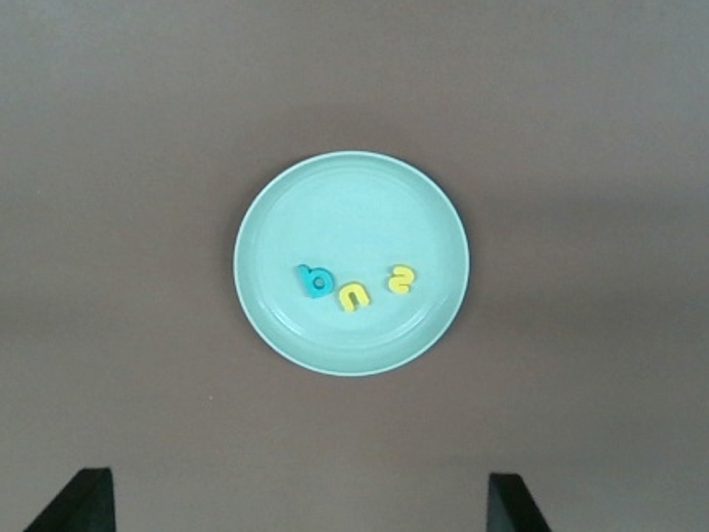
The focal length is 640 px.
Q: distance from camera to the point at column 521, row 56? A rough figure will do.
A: About 51 cm
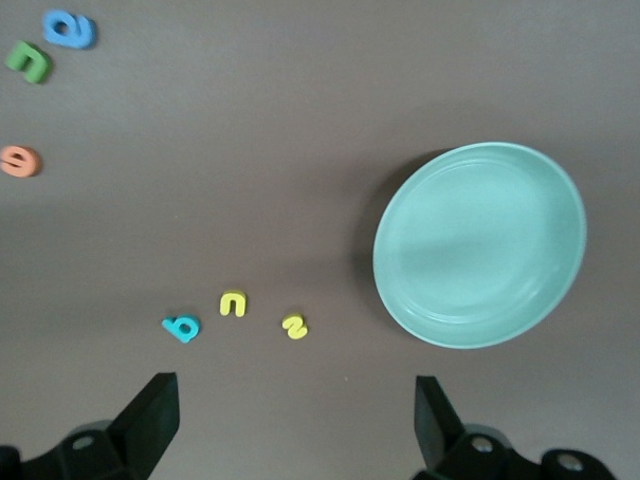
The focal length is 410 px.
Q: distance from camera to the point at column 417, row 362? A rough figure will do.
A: About 43 cm
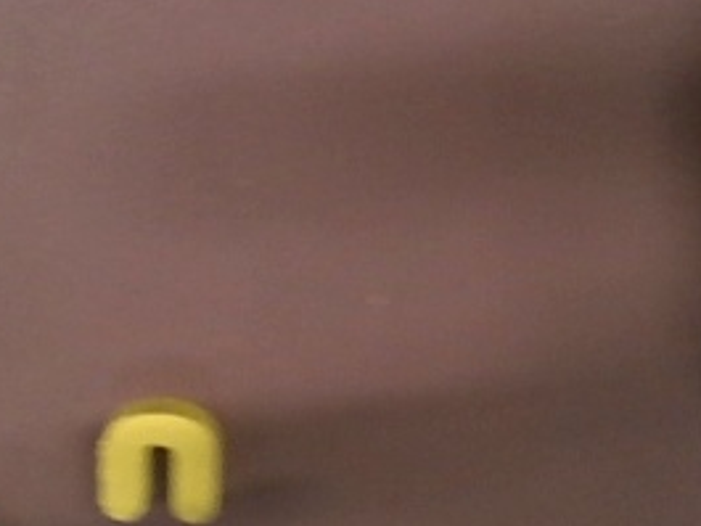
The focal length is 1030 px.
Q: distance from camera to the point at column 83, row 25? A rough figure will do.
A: About 19 cm
